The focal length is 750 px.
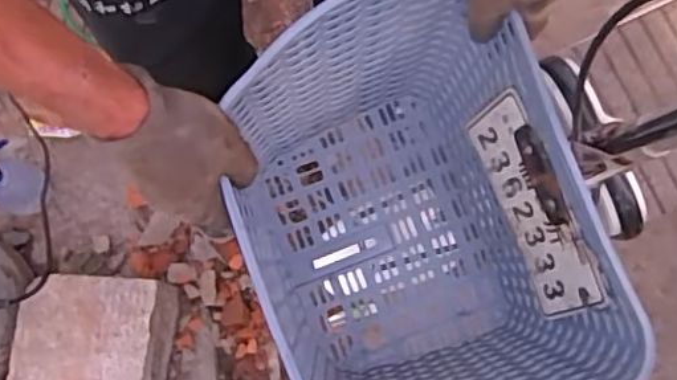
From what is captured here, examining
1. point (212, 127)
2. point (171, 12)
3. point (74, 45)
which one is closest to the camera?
point (74, 45)

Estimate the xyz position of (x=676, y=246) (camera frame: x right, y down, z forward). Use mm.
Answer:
(558, 94, 1229)

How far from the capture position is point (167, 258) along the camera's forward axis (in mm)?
1245

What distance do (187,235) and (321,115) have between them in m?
0.594

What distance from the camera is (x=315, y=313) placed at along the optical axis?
74.1 centimetres

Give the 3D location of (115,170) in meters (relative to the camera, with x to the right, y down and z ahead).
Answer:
(-0.384, -0.034, 1.302)

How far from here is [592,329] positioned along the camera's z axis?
0.610m

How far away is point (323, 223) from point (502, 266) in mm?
184

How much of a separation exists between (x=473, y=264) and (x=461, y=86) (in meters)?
0.182

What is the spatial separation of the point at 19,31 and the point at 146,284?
28.36 inches

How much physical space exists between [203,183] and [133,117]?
0.228 ft

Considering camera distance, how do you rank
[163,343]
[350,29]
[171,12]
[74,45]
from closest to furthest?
[74,45] < [350,29] < [171,12] < [163,343]

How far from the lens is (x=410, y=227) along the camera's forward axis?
0.753 metres

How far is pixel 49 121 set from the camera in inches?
49.82

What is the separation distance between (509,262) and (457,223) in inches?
2.55

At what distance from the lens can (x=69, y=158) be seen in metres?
1.324

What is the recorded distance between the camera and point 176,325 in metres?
1.219

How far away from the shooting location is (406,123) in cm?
76.7

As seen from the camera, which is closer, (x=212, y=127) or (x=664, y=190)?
(x=212, y=127)

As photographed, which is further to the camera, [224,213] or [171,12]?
[171,12]

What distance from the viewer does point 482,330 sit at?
0.744 m

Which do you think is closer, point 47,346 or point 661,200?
point 661,200

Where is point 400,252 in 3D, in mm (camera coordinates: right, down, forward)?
(62, 62, 749)
